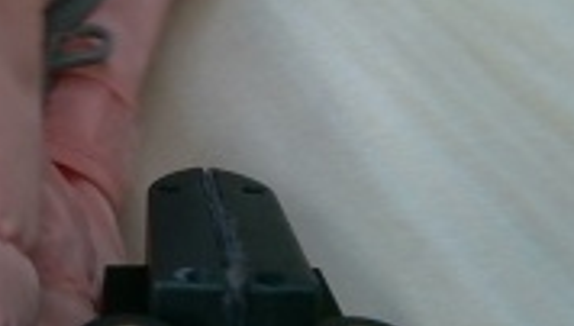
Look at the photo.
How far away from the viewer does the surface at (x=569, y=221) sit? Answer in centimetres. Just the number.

13.7

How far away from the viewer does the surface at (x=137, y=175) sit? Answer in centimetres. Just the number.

12.9

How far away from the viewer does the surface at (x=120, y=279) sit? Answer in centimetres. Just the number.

8.4

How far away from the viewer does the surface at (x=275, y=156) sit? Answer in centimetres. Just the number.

14.0

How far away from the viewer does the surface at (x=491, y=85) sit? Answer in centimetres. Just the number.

14.8

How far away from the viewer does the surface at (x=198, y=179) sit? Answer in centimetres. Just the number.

10.3

